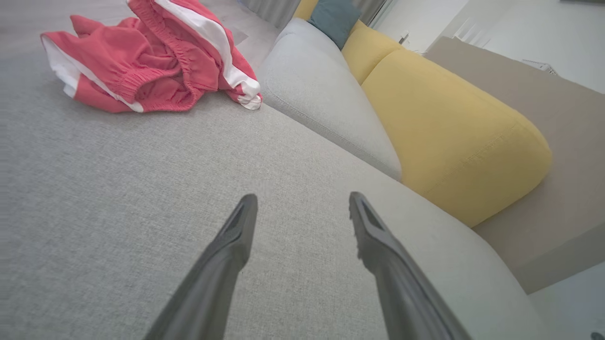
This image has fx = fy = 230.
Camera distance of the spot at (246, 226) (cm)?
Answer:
Around 8.6 cm.
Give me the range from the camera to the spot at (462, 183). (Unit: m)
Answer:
Roughly 0.694 m from the viewpoint.
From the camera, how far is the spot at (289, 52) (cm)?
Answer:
97.4 cm from the camera.
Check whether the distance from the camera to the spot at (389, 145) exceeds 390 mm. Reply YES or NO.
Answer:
YES
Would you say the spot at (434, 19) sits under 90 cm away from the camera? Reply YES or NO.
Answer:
NO
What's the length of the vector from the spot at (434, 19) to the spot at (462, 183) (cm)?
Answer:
That's roughly 173.5 cm.
